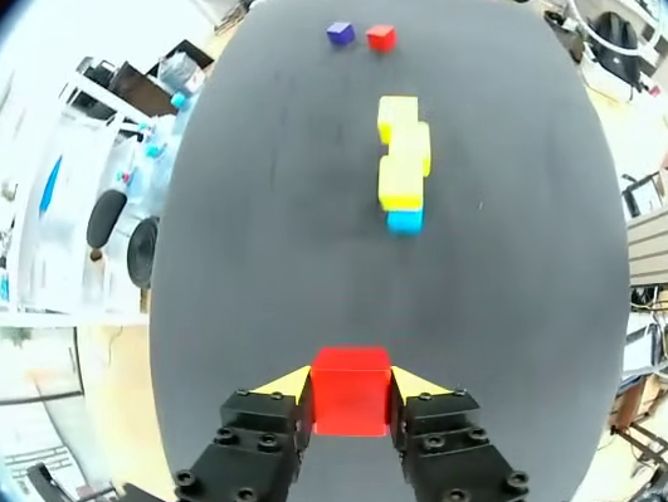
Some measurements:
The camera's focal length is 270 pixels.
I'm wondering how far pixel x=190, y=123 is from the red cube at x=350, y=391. 50.0 centimetres
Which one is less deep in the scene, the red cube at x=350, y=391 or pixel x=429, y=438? pixel x=429, y=438
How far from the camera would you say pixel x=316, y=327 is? 26.8 centimetres
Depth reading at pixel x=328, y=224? 28.3 centimetres
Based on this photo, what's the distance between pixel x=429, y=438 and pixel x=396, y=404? 2.5 centimetres
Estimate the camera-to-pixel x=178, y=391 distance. 31.2 centimetres
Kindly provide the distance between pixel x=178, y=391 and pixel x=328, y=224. 33.7 centimetres
